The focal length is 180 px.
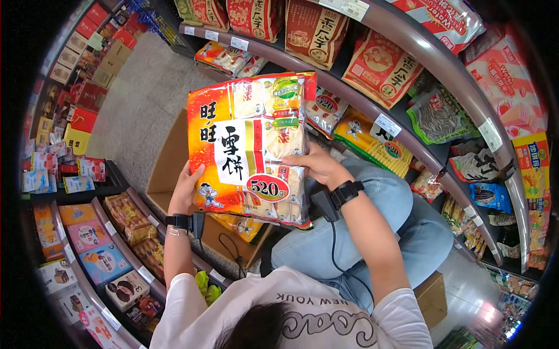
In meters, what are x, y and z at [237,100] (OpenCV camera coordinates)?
(-0.119, -0.160, 0.352)

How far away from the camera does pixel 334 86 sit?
469 mm

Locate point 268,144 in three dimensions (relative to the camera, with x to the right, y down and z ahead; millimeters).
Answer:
(-46, -60, 351)

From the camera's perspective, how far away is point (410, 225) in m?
0.461

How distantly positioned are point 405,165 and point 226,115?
2.418 feet

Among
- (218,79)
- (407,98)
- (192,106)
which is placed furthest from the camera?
(218,79)

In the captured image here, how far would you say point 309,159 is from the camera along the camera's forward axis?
0.357 meters

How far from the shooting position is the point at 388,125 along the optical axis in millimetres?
447

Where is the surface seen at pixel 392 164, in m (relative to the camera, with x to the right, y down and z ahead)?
(0.432, -0.044, 0.692)

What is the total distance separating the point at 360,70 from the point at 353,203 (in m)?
0.332

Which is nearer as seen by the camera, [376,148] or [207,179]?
[207,179]

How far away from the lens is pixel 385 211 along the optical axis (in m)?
0.347

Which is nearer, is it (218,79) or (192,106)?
(192,106)

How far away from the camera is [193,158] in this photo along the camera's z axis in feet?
1.369

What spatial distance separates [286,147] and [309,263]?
0.906ft

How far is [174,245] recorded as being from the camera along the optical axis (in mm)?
325

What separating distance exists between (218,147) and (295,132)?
18.2 cm

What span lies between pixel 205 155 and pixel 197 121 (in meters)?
0.088

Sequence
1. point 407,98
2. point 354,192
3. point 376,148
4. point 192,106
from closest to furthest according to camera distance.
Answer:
point 354,192 < point 192,106 < point 407,98 < point 376,148

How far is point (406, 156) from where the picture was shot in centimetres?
69.4

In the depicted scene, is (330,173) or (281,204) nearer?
(330,173)

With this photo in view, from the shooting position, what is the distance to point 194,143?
1.319 ft

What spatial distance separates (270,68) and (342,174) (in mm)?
622
